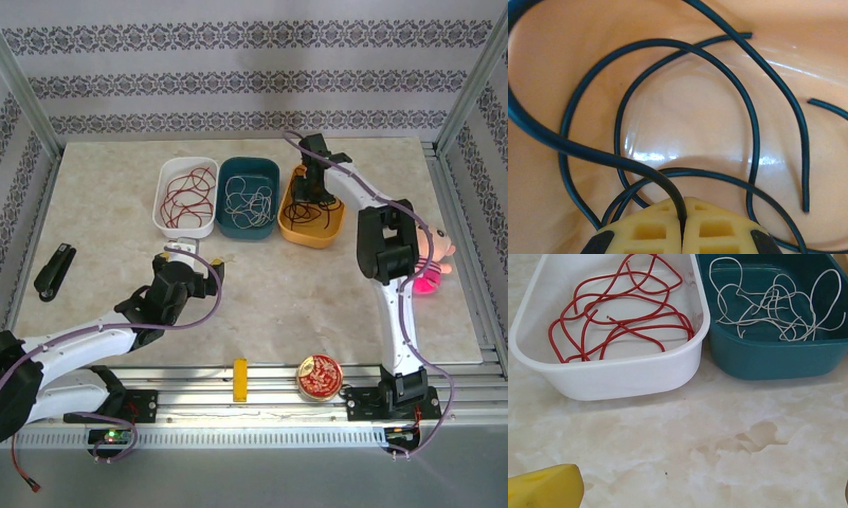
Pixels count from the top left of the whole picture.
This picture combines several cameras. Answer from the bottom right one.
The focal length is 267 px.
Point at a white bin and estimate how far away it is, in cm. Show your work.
Location: (602, 384)
Edge pixels: (513, 320), (707, 302)
Size in pixels = sqrt((707 - 513)^2 + (320 - 302)^2) = 195 px
True size: about 16.4 cm
Distance from the camera = focal length * true size / size in pixels = 267 * 16.4 / 195 = 22.5 cm
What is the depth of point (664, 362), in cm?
20.3
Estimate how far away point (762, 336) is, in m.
0.32
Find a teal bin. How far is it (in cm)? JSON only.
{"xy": [784, 361], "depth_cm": 24.0}
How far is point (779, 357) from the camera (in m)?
0.23
